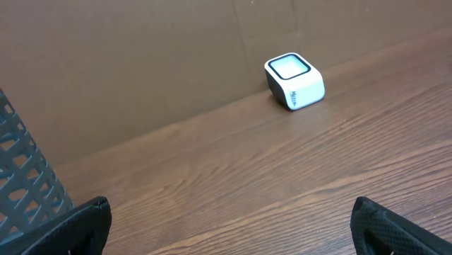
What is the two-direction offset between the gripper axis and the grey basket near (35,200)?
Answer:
left by 8.3 inches, then down by 4.3 inches
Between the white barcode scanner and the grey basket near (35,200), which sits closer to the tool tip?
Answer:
grey basket
